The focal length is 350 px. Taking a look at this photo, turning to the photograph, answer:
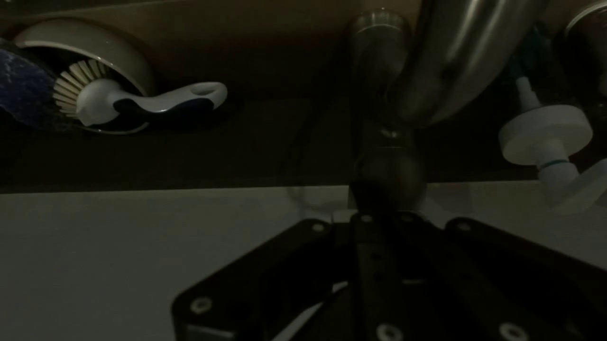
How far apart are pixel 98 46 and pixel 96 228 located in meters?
0.193

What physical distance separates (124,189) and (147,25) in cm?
18.2

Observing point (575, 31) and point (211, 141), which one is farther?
point (211, 141)

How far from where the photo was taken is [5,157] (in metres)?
0.424

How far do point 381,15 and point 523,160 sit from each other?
0.546ft

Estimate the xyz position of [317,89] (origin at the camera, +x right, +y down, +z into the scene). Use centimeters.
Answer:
(1.3, -9.0, 38.2)

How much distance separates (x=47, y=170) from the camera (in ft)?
1.345

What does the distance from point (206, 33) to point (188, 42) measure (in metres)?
0.024

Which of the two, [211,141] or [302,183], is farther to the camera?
[211,141]

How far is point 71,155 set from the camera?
411 millimetres

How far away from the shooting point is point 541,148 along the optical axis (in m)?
0.257

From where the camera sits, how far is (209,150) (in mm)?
388

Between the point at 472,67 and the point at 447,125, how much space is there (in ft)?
0.832

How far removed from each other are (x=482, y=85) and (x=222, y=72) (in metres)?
0.298

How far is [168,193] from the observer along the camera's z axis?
386mm

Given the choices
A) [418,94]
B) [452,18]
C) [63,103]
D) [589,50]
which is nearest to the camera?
[452,18]

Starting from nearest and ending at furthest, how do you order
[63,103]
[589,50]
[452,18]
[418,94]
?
[452,18] → [418,94] → [589,50] → [63,103]

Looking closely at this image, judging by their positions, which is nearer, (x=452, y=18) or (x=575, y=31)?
(x=452, y=18)

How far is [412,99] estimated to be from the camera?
14.4cm

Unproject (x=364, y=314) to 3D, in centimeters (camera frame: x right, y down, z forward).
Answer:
(1.3, 3.1, 7.4)

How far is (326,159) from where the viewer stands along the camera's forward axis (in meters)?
0.366

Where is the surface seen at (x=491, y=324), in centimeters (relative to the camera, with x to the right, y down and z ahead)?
(3.8, 3.1, 7.1)

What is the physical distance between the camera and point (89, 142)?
0.412 m
